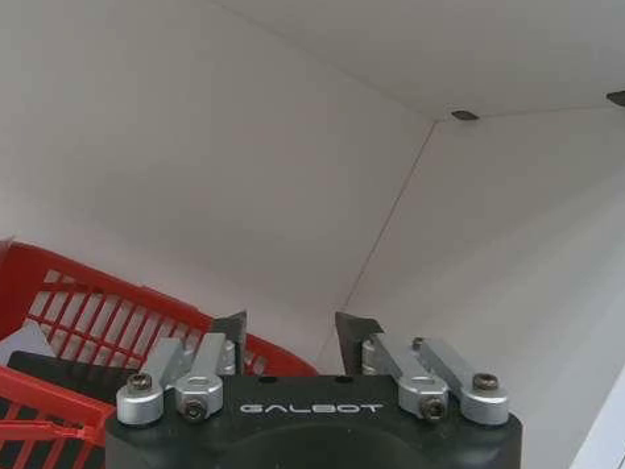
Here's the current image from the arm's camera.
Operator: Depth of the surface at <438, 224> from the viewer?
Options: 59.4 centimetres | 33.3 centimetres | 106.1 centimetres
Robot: 33.3 centimetres
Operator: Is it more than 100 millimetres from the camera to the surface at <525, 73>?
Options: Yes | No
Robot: Yes
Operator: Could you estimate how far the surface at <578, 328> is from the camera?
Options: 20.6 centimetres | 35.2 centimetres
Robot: 20.6 centimetres
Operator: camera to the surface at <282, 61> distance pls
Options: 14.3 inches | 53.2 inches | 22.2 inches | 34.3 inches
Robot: 14.3 inches
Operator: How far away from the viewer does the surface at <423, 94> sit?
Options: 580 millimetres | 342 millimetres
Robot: 342 millimetres
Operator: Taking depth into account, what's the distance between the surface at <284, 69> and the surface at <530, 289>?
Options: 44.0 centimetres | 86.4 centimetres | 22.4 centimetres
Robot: 22.4 centimetres
